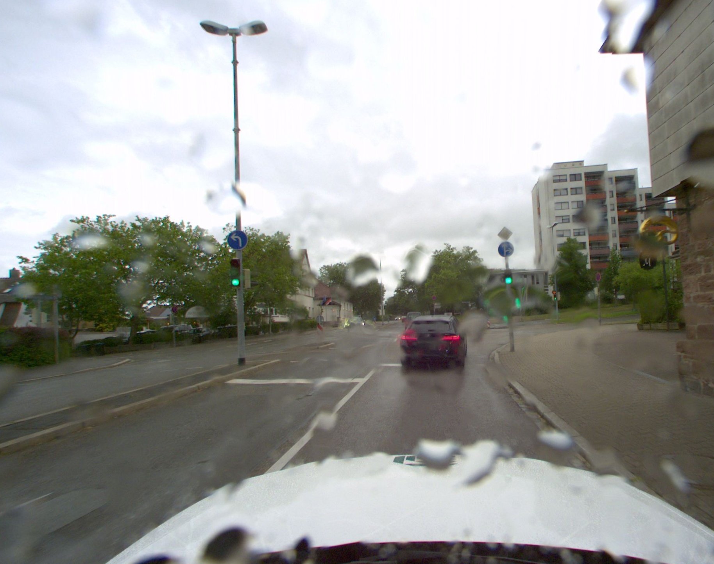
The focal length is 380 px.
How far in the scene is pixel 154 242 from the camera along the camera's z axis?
124 feet

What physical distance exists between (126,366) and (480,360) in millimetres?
14175

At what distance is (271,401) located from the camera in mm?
6921

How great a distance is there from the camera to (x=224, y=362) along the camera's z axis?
13801 mm

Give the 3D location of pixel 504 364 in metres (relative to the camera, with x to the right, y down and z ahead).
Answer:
(4.22, 2.29, 10.05)

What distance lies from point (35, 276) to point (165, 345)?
10232 mm

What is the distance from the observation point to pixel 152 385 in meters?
8.68

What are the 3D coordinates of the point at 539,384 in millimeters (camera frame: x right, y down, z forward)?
(3626, 1999, 6854)

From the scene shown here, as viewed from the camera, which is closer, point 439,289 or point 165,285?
point 165,285

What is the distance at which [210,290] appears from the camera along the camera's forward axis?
124 feet

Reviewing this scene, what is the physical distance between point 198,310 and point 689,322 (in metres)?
39.1

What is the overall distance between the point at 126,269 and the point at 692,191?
4160 centimetres

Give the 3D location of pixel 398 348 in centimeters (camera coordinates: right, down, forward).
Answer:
(118, 175, 986)

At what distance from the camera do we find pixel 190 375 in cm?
986

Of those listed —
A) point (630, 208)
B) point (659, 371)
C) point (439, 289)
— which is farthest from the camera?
point (439, 289)

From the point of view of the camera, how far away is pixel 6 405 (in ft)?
15.9

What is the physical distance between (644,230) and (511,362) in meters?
5.96

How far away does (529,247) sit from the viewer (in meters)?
13.4

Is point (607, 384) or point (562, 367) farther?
point (562, 367)

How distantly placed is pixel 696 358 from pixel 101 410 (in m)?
9.24

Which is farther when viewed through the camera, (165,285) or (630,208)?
(165,285)

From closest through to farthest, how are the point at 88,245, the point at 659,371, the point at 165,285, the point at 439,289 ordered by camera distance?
the point at 659,371 < the point at 88,245 < the point at 165,285 < the point at 439,289

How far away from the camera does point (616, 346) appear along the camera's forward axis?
11.0m
